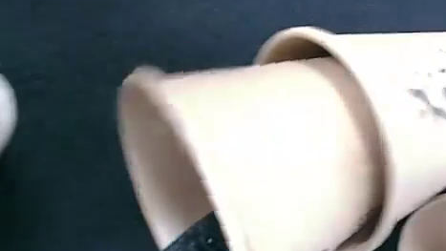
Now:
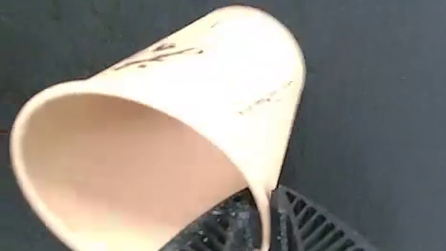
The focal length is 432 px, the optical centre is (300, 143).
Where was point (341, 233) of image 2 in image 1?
on the gripper
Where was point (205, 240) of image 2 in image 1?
on the gripper
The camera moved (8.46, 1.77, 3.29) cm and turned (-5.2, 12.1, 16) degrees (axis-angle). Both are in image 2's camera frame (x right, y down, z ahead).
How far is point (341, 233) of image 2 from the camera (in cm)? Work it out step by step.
Same point in image 1: it moves with the camera, so can't triangulate
Depth by eye ≈ 10.9 cm
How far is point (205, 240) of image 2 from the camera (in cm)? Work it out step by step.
Same point in image 1: it moves with the camera, so can't triangulate
Depth by eye ≈ 10.7 cm
